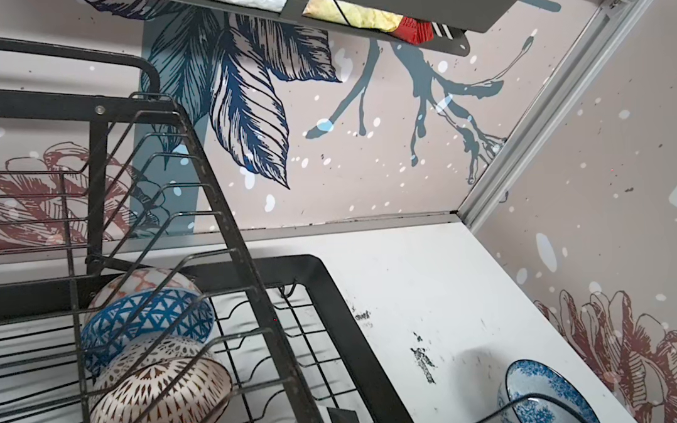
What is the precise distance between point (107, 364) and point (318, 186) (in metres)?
0.412

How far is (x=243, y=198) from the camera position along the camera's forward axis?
59.4cm

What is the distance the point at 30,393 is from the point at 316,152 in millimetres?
431

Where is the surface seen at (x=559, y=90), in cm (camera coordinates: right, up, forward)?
(35.5, 18.5, 75.7)

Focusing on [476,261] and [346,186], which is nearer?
[346,186]

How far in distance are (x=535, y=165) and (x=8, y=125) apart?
79.6 cm

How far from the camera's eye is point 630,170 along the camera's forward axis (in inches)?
27.46

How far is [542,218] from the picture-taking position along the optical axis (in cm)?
80.7

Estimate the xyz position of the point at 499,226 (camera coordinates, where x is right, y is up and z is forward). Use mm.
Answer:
(305, -28, 876)

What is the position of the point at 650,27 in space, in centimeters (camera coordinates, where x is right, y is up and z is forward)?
(43.2, 24.2, 67.1)

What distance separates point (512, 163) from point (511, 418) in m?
0.469

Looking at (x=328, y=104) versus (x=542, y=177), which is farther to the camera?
(x=542, y=177)

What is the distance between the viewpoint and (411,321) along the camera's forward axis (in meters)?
0.599

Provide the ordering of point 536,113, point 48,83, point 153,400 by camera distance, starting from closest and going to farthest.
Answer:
point 153,400
point 48,83
point 536,113

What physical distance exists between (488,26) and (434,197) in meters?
0.472

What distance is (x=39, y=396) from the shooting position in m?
0.333

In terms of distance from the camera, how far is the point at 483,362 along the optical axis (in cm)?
60.0

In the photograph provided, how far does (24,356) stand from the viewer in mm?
351

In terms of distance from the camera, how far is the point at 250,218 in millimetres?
624

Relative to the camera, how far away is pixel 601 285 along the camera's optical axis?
737 millimetres

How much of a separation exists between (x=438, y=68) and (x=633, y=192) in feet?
1.125

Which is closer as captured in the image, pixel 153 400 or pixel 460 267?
pixel 153 400

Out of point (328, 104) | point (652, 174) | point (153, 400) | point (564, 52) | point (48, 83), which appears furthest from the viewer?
point (564, 52)
